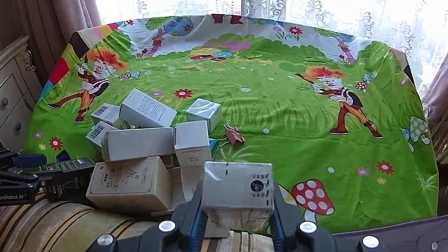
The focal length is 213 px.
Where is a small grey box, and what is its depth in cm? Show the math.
Position in the image: (237, 189)
Opposite edges: (202, 195), (273, 197)
Apparent size = sqrt((273 - 202)^2 + (197 - 195)^2) = 71 px
Physical size ≈ 3.2 cm
Depth = focal length * physical size / apparent size = 213 * 3.2 / 71 = 9.6 cm
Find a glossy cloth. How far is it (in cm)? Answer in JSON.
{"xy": [270, 109], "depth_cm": 38.5}
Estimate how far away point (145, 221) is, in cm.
21.4
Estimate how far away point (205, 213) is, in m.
0.096
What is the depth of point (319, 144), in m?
0.322
